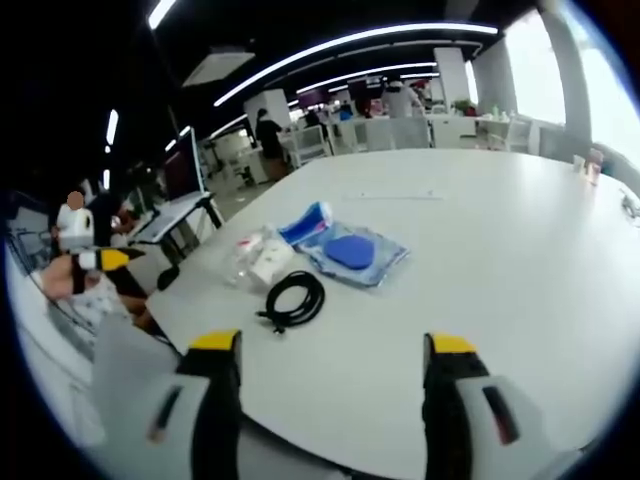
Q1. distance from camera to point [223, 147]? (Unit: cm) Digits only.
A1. 478.5

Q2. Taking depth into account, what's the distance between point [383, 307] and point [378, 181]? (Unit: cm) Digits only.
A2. 50.4

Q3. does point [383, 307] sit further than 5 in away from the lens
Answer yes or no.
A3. yes

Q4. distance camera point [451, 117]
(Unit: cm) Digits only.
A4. 219.5

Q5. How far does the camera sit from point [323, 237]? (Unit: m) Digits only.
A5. 0.443

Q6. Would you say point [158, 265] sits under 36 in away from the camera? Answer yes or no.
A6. no

